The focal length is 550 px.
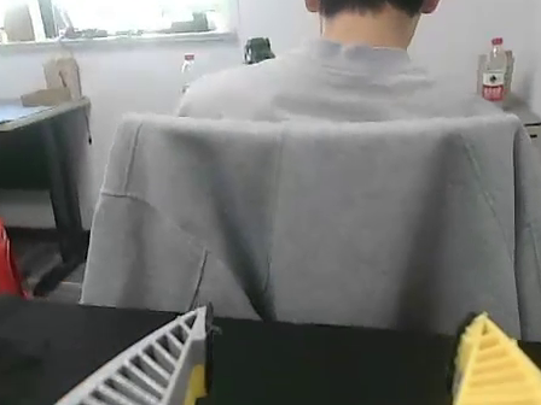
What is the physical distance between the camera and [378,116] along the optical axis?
0.651 metres

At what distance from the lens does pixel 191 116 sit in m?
0.681

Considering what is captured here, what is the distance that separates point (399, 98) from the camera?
66.4cm

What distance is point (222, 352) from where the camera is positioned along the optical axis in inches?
21.83

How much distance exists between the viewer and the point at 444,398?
49.6 cm

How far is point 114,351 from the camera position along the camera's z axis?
0.555 meters

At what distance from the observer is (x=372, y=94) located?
2.191ft

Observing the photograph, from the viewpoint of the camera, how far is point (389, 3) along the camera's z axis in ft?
2.261

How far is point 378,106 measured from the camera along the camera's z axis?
0.655 m
